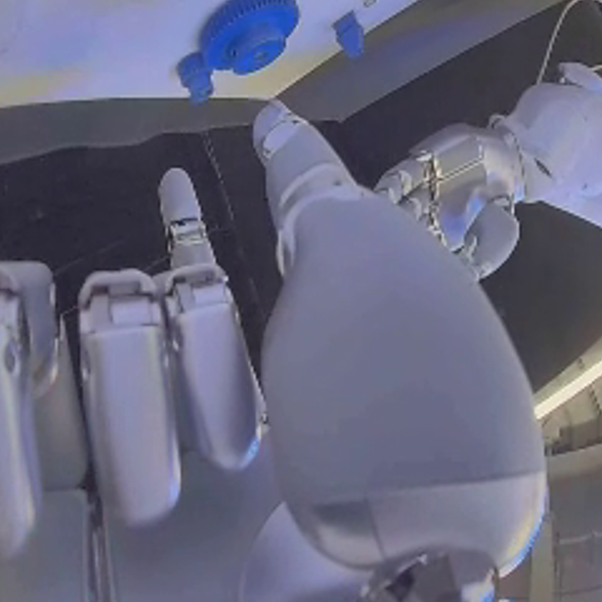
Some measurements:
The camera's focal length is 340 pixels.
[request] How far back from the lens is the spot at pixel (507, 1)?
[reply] 0.332 m
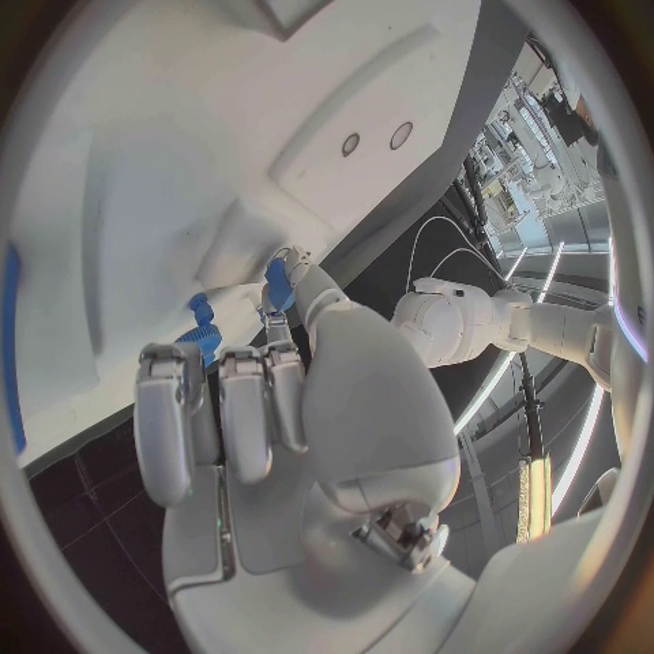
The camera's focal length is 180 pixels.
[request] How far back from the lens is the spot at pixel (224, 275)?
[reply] 0.109 m
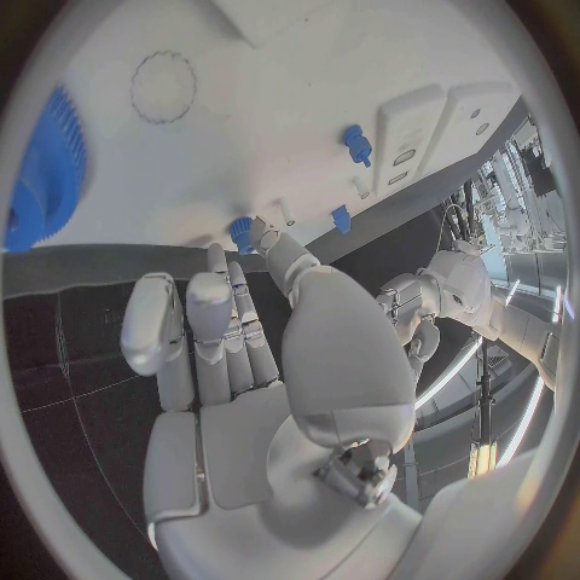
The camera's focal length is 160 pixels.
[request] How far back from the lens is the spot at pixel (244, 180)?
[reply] 0.094 m
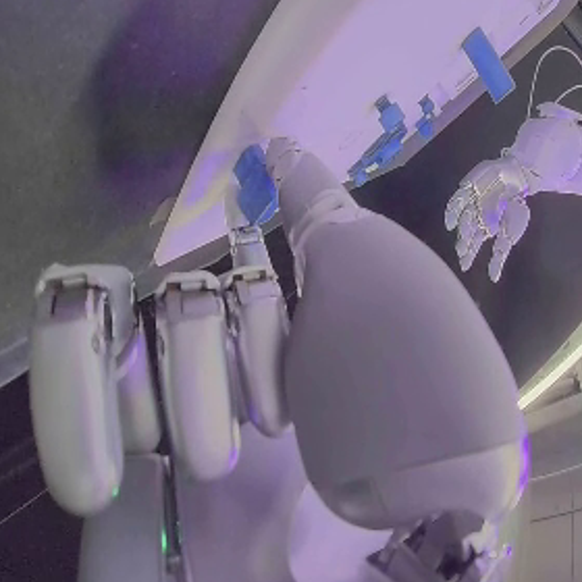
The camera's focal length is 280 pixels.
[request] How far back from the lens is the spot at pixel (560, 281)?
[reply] 0.924 m
